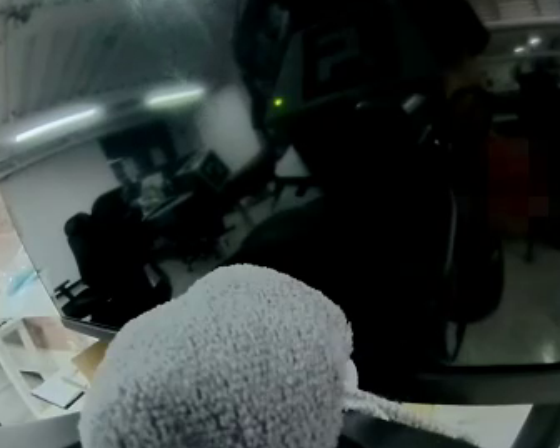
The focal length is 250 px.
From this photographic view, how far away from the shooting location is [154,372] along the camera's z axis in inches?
1.76

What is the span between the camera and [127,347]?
5.0 cm

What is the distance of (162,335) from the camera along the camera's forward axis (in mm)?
51

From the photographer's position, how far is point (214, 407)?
42 millimetres

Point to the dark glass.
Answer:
(380, 87)

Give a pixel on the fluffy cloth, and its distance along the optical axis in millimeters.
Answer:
[217,420], 41 millimeters
